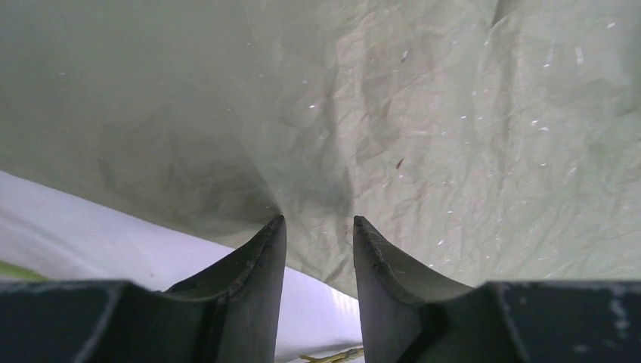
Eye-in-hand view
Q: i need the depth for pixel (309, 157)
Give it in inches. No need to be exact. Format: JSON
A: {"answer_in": 5}
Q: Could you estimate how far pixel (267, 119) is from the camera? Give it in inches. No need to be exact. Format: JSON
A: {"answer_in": 5}
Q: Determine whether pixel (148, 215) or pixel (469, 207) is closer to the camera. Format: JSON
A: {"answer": "pixel (148, 215)"}
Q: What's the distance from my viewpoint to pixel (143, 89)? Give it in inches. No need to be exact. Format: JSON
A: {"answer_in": 4}
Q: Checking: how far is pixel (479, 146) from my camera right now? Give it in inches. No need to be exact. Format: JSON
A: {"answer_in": 6}
